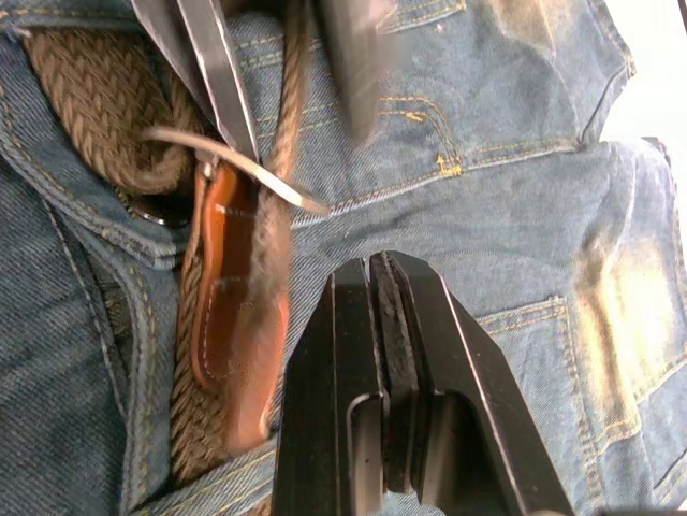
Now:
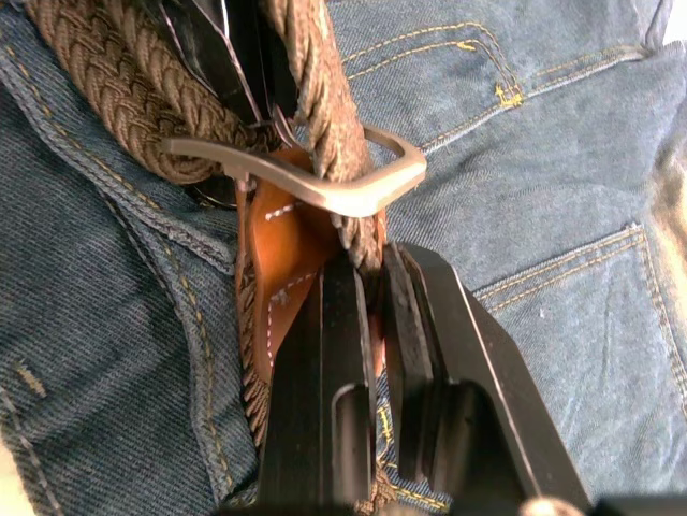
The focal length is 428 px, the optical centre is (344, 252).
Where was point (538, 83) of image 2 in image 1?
[479, 158]
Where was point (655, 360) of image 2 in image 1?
[563, 426]
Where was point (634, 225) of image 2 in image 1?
[557, 297]
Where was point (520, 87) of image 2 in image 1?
[461, 159]
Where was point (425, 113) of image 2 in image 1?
[364, 170]
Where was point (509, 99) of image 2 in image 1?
[449, 168]
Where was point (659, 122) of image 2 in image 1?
[585, 208]
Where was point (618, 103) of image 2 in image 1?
[549, 187]
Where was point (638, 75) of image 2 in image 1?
[569, 165]
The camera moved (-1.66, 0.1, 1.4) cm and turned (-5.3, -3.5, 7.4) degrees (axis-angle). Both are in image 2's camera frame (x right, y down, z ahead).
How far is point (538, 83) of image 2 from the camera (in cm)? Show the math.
Match in image 1: (479, 158)
Lens distortion: small
Corrected for the turn = (479, 158) rotated by (5.3, 3.5, -7.4) degrees = (496, 94)
Parallax in x = 496 - 538 = -42 px
Pixels from centre = 496 - 344 = 152 px
Depth = (focal length * move right - pixels from centre * move ahead) / parallax = (428 * (-1.66) - 152 * 1.4) / (-42) = (-710.48 - 212.8) / (-42) = -923.28 / (-42) = 22.0 cm
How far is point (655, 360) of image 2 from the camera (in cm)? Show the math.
Match in image 1: (563, 426)
Lens distortion: small
Corrected for the turn = (563, 426) rotated by (5.3, 3.5, -7.4) degrees = (608, 356)
Parallax in x = 608 - 655 = -47 px
Pixels from centre = 608 - 344 = 264 px
Depth = (focal length * move right - pixels from centre * move ahead) / parallax = (428 * (-1.66) - 264 * 1.4) / (-47) = (-710.48 - 369.6) / (-47) = -1080.08 / (-47) = 23.0 cm
